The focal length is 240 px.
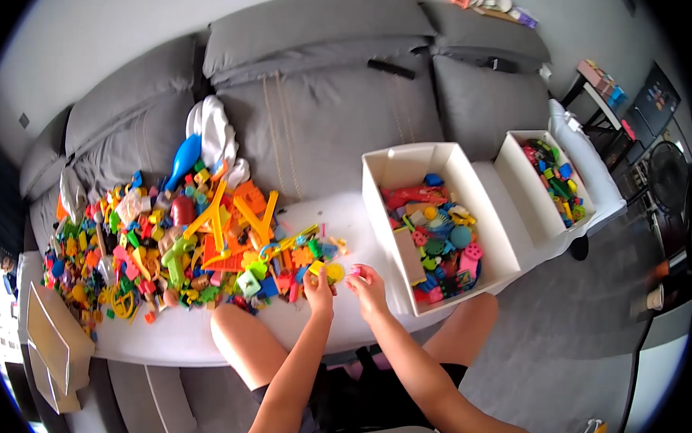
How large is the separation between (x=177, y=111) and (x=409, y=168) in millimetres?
736

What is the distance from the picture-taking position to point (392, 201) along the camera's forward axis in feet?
2.320

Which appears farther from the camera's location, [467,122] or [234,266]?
[467,122]

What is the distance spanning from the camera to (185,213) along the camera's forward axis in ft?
1.747

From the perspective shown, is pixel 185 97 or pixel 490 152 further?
pixel 490 152

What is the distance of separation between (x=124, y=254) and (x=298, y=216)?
0.611m

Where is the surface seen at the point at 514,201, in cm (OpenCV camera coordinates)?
(63.9, -5.9, 75.0)

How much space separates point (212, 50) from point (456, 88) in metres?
0.842

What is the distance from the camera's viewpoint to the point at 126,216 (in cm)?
52.2

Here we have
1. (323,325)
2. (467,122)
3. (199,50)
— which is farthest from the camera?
(467,122)

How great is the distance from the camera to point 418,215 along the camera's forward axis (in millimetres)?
645

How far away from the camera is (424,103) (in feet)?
2.298

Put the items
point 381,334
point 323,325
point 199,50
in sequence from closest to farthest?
1. point 381,334
2. point 323,325
3. point 199,50

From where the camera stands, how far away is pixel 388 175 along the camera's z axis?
0.689 meters

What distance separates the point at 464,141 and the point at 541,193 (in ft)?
1.145

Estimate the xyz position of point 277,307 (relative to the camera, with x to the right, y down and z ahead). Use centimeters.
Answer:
(-17.7, 24.0, 58.3)

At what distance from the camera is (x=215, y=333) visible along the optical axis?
19.09 inches

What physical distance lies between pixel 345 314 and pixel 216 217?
0.420m

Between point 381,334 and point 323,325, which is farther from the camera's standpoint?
point 323,325

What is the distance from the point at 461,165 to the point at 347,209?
0.369 metres

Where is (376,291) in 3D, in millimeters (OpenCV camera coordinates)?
(62, 149, 464)

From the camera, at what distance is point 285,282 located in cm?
59.8

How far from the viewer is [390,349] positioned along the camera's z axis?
1.292ft
